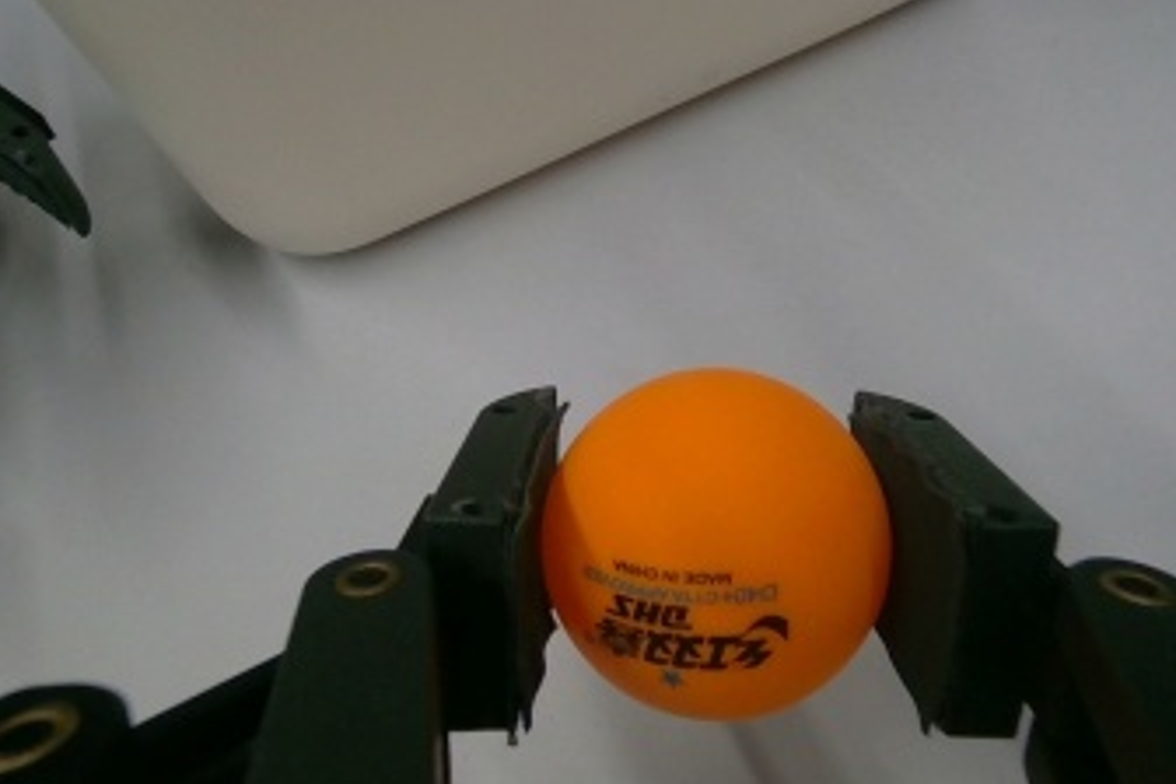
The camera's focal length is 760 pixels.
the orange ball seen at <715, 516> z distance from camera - 7.0 centimetres.
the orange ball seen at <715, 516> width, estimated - 3.5 centimetres.
